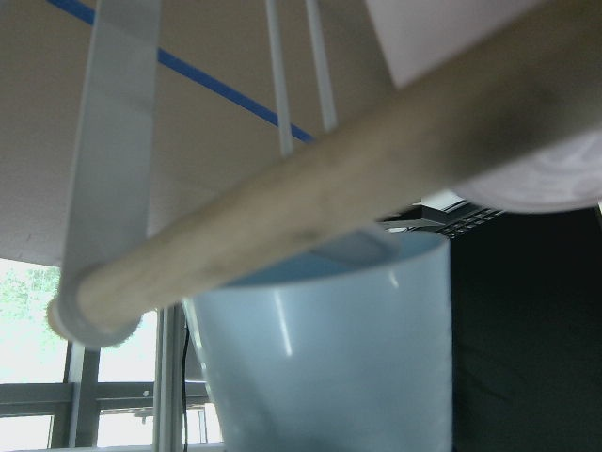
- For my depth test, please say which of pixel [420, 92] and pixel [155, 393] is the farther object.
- pixel [155, 393]
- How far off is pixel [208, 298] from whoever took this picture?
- approximately 104 mm
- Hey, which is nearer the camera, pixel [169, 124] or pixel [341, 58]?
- pixel [341, 58]
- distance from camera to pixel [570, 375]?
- approximately 349 mm
